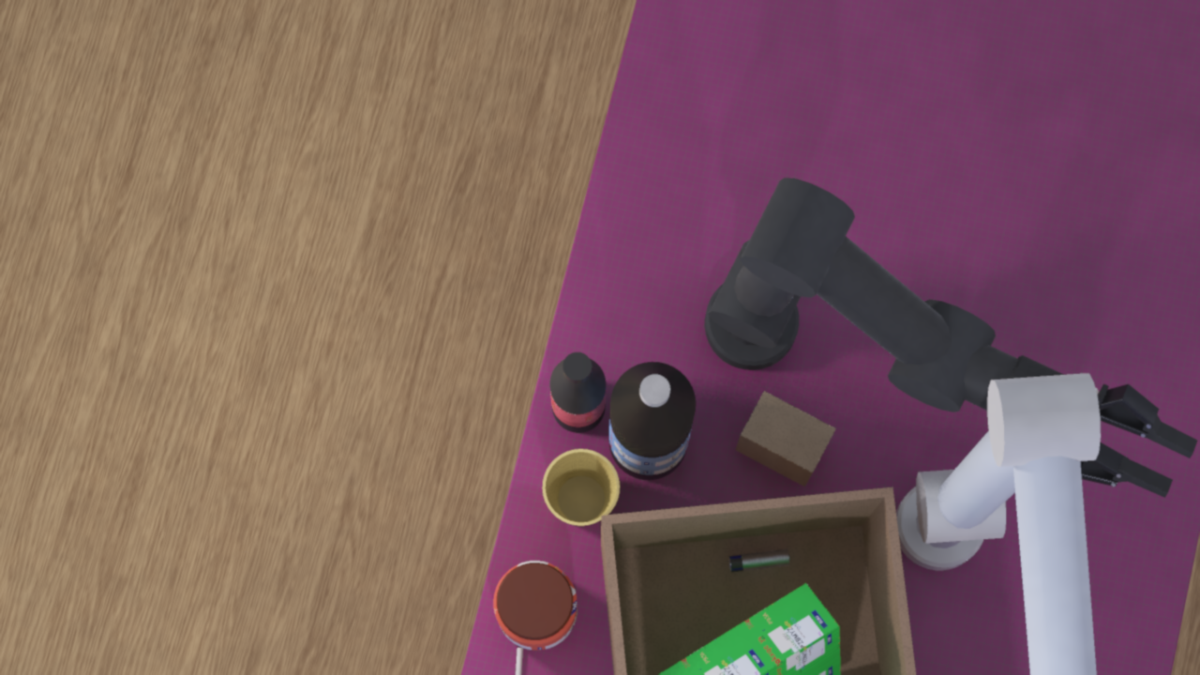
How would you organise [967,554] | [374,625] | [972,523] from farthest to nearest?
[374,625], [967,554], [972,523]

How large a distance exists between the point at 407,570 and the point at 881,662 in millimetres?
1005

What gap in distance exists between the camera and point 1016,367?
2.452 meters

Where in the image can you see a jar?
[535, 605]

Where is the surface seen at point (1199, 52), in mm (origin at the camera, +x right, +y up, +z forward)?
(695, 331, 2841)

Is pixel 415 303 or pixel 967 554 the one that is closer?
pixel 967 554

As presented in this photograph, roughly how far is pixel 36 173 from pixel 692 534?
1.404m

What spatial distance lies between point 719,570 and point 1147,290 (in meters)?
0.584

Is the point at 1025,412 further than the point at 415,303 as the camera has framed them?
No

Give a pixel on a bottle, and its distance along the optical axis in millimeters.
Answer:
(651, 420), 2476 millimeters

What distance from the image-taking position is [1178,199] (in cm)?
280.4

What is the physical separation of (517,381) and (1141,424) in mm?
1288

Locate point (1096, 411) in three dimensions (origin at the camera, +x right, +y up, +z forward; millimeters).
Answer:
(415, -62, 2050)

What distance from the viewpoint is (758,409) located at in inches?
104.36

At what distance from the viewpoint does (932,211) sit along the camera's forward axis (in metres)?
2.801

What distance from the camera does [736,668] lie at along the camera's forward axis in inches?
97.89

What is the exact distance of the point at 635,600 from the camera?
270.4 cm

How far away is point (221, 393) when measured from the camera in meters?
3.537

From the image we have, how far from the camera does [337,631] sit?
3466 millimetres
